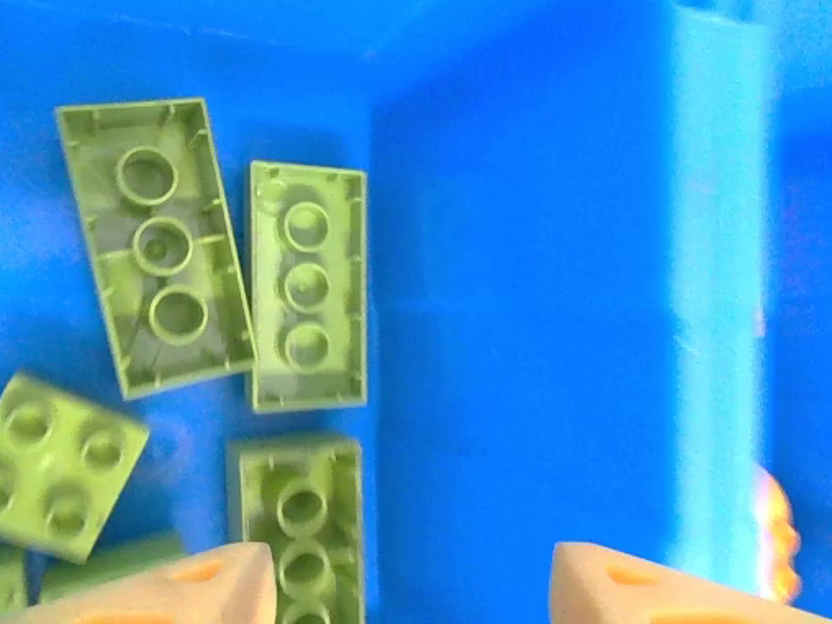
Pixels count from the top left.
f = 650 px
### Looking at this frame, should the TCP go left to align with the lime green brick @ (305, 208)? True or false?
True

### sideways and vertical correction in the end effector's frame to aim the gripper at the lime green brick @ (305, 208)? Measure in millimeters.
28mm left, 29mm up

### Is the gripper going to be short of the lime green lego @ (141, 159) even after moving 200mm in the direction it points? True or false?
False

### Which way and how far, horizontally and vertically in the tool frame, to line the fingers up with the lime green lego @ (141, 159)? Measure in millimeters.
62mm left, 45mm up

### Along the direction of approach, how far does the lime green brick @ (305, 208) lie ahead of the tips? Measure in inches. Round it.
4in

